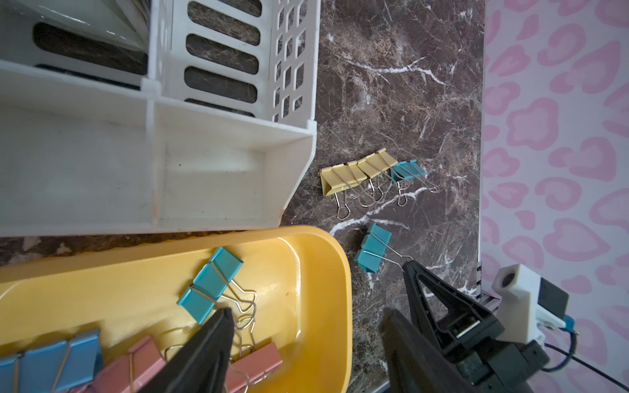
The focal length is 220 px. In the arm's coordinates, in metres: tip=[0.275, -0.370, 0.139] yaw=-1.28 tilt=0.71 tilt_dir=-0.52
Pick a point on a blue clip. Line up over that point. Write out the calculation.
Blue clip: pixel (208, 283)
Where the gripper would land: (241, 260)
Gap right in the picture: about -0.025 m
Gap up in the picture: about -0.014 m
Picture right, in the arm's axes = (cos(yaw), sin(yaw)) = (cos(-1.28), sin(-1.28)) = (0.287, -0.958)
Picture up, in the arm's axes = (-sin(yaw), cos(yaw)) = (0.958, 0.287)
Move = gap right * picture right + gap up * picture up = -0.025 * (0.287, -0.958) + (-0.014) * (0.958, 0.287) = (-0.021, 0.020) m
New position = tip + move = (0.275, -0.370) + (-0.021, 0.020) = (0.254, -0.350) m
Distance to move = sqrt((-0.021)^2 + 0.020^2) = 0.029 m
Lined up before the move (within 0.02 m)? 0.029 >= 0.02, so no
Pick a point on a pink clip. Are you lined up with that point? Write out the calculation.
Pink clip: pixel (263, 362)
Where the gripper would land: (241, 260)
Gap right in the picture: about 0.020 m
Gap up in the picture: about -0.091 m
Picture right, in the arm's axes = (cos(yaw), sin(yaw)) = (cos(-1.28), sin(-1.28)) = (0.287, -0.958)
Picture up, in the arm's axes = (-sin(yaw), cos(yaw)) = (0.958, 0.287)
Move = gap right * picture right + gap up * picture up = 0.020 * (0.287, -0.958) + (-0.091) * (0.958, 0.287) = (-0.081, -0.045) m
New position = tip + move = (0.275, -0.370) + (-0.081, -0.045) = (0.194, -0.415) m
Distance to move = sqrt((-0.081)^2 + (-0.045)^2) = 0.093 m
Lined up (within 0.02 m)? 0.093 >= 0.02, so no
